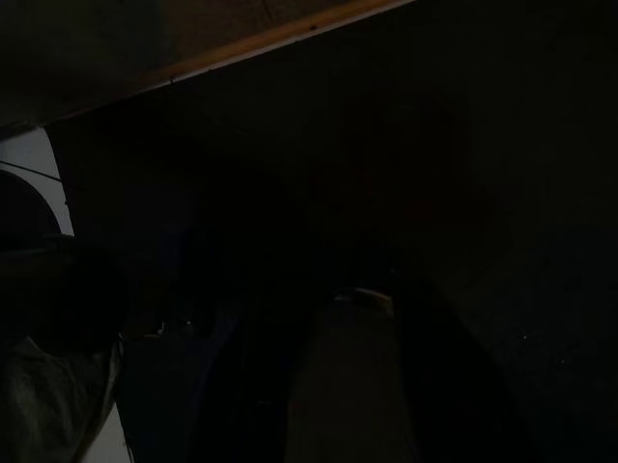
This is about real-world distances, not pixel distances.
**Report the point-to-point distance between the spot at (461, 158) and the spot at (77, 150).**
66.6 cm

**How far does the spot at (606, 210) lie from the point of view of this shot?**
56.7 cm

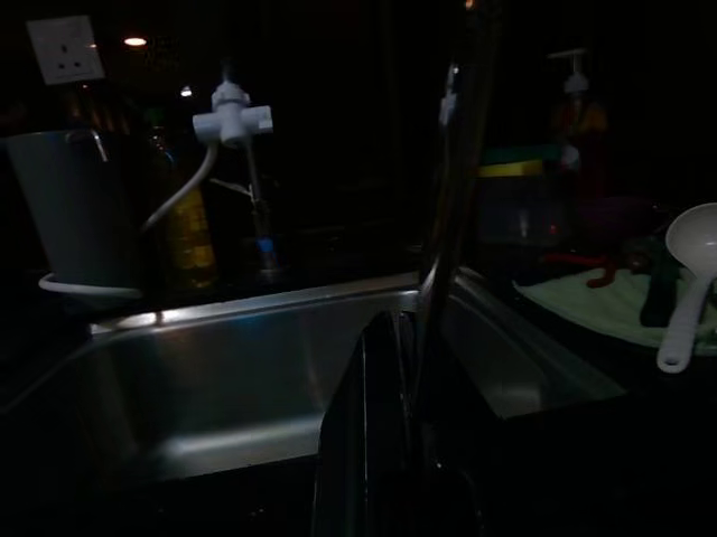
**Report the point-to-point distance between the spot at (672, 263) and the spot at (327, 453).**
50.3 cm

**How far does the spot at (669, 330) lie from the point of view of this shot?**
31.8 cm

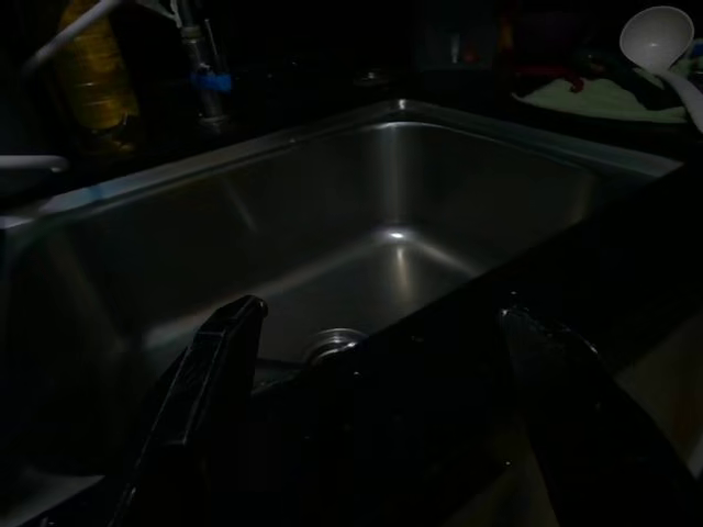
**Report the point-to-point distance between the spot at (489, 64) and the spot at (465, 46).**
4.7 cm

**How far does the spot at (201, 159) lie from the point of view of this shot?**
52.7 cm

